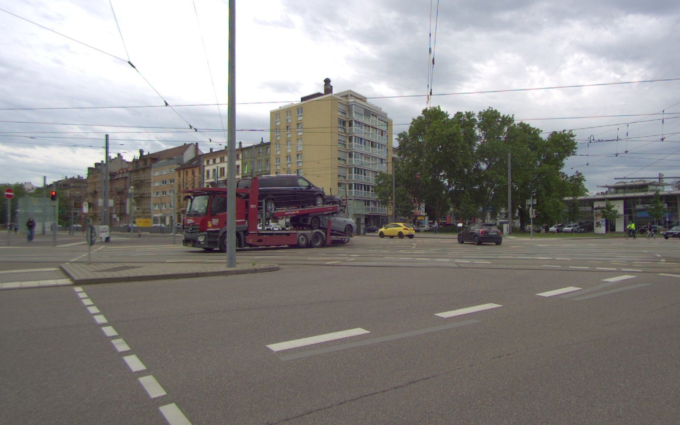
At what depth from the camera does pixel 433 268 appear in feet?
34.0

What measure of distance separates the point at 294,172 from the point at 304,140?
5967mm

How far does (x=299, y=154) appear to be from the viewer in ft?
228

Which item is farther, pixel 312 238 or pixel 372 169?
pixel 372 169

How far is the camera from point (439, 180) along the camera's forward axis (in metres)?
59.4

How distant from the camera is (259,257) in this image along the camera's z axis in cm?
1277

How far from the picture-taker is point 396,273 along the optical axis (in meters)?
9.39

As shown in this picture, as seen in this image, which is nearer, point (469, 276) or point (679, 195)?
point (469, 276)

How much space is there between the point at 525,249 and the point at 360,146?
54.2 meters

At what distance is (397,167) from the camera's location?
64.3 metres

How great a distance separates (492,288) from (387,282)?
215 cm

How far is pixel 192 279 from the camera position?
321 inches

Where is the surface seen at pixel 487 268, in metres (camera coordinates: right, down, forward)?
(4.01, 1.47, 10.28)

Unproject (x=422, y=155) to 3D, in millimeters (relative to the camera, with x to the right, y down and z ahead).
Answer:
(12985, -8593, 59765)

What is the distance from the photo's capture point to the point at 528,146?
5839cm

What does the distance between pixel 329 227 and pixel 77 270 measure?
49.2 feet

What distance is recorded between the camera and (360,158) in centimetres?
6951

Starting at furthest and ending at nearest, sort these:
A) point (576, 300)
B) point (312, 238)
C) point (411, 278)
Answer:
point (312, 238) → point (411, 278) → point (576, 300)

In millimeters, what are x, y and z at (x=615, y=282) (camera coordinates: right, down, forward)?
(6009, 1465, 8289)

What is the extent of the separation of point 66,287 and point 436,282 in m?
7.44

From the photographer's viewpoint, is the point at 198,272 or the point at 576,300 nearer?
the point at 576,300

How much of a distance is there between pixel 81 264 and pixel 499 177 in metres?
56.0

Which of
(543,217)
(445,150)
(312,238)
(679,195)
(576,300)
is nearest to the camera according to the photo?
(576,300)
